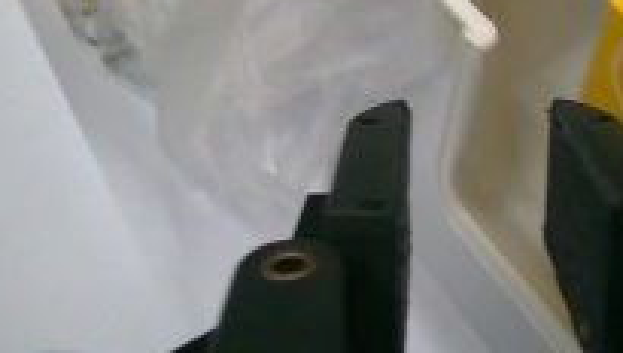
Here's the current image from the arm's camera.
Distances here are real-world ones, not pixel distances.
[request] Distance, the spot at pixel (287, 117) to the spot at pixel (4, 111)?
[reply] 11.6 centimeters
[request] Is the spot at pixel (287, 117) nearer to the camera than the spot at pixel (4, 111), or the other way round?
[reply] The spot at pixel (287, 117)
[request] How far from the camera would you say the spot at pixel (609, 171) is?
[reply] 7.6 centimeters
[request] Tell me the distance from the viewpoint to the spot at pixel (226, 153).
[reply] 19.9 centimeters
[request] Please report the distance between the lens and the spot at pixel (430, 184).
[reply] 22.3 centimeters
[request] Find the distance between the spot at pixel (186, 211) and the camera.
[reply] 23.6 centimeters
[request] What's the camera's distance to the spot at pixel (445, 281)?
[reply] 20.6 centimeters
